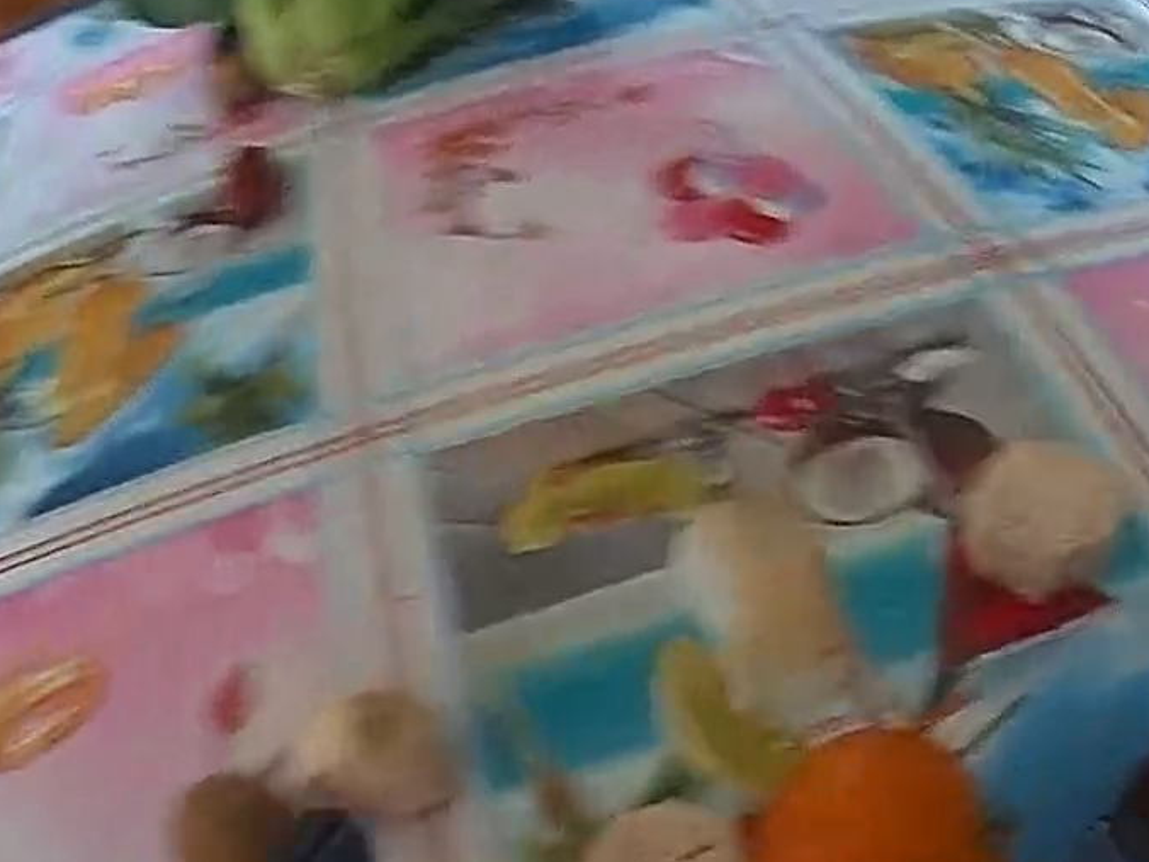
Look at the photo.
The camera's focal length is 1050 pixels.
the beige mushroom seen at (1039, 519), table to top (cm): 1.8
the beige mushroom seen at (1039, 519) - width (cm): 2.7
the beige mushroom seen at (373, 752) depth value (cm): 14.7
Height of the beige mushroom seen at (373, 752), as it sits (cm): 2.1
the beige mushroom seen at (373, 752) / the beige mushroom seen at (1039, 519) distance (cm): 11.1
